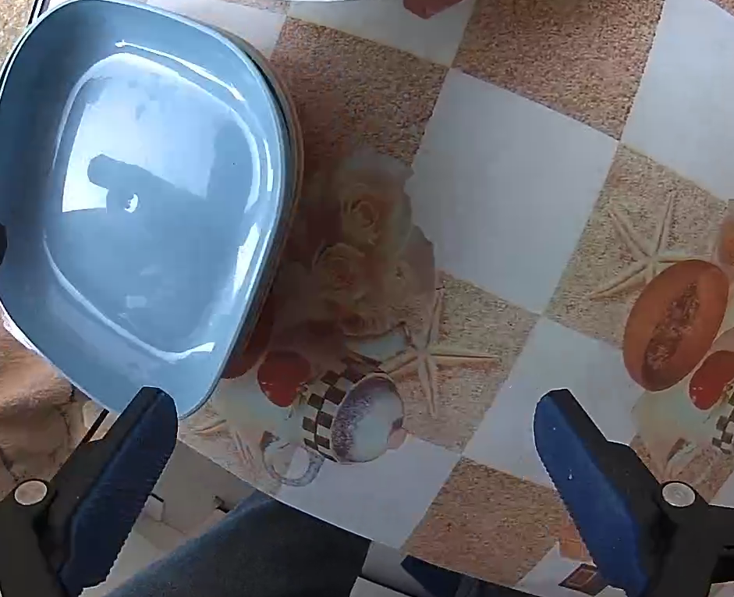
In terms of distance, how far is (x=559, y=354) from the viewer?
188mm

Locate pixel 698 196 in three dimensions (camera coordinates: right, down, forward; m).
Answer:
(0.138, -0.038, 0.158)

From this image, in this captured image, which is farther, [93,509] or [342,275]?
[342,275]

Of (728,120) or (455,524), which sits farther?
(455,524)

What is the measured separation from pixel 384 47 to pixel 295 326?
12.3cm

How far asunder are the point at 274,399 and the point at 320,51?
0.156 metres

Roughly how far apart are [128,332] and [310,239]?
0.097 meters

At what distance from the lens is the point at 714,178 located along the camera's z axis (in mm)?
154

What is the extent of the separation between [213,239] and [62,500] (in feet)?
0.436

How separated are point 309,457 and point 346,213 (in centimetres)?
12.0

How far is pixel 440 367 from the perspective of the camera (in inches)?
7.84

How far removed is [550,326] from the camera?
0.610 feet

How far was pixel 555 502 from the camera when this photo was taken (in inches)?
8.18

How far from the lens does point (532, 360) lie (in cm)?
19.1

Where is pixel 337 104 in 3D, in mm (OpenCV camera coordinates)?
(-11, -76, 177)

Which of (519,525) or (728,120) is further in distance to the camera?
(519,525)

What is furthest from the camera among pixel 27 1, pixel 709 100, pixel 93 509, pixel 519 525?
pixel 27 1

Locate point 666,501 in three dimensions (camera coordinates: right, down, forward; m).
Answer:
(0.053, 0.038, 0.067)

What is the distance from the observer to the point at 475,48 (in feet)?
0.527

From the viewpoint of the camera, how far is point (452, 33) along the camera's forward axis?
16.1 cm

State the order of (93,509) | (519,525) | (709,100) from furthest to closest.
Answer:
(519,525) → (709,100) → (93,509)

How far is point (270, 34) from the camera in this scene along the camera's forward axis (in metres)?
0.172

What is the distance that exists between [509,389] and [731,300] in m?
0.111
